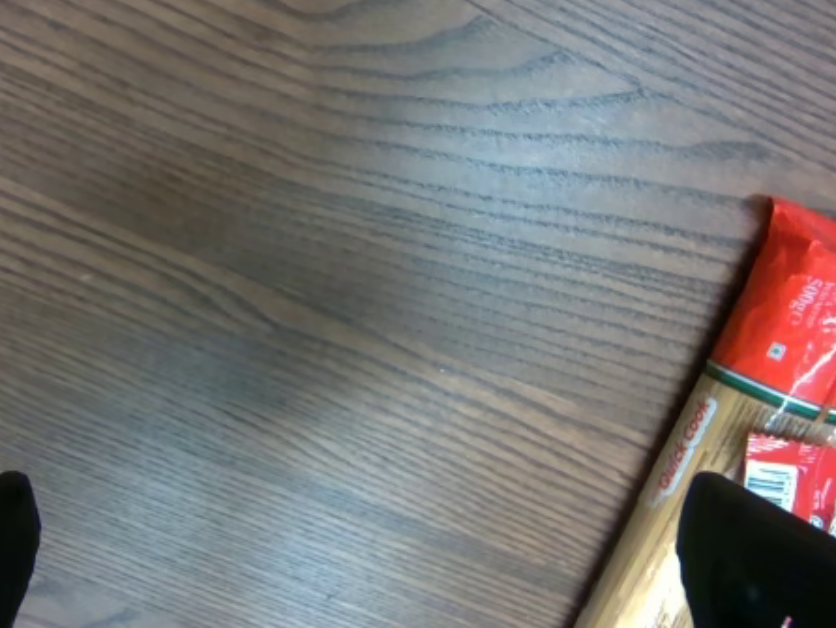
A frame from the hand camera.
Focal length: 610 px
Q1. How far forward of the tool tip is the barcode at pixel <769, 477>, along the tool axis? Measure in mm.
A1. 92 mm

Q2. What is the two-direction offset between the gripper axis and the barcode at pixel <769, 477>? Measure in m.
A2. right: 0.149 m, then down: 0.080 m

